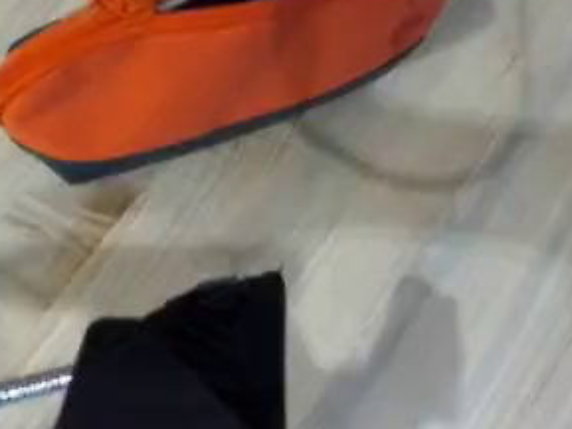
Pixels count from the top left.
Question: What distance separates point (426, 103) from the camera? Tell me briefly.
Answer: Maybe 408 millimeters.

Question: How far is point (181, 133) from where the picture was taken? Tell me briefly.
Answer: Around 335 millimeters.

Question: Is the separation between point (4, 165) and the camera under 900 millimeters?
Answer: Yes

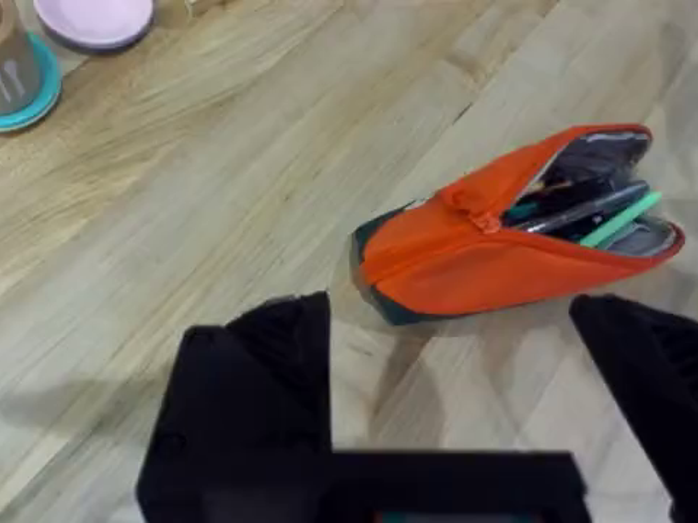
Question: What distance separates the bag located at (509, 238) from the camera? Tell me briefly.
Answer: Maybe 312 millimeters.

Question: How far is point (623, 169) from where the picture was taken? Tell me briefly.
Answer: Around 408 millimeters.

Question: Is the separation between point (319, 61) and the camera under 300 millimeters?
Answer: No

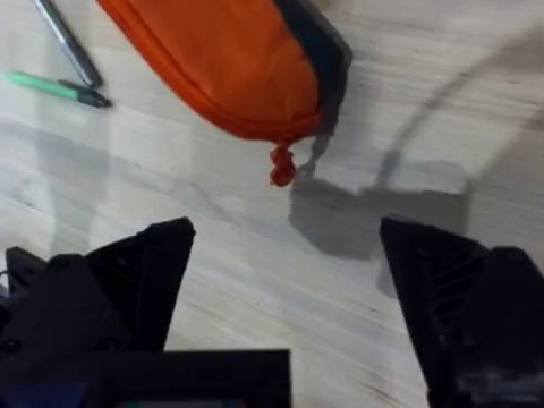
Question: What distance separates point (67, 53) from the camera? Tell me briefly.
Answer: Maybe 358 millimeters.

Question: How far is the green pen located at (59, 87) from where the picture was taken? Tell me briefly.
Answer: Around 377 millimeters.

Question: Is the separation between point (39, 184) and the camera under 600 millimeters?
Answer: Yes

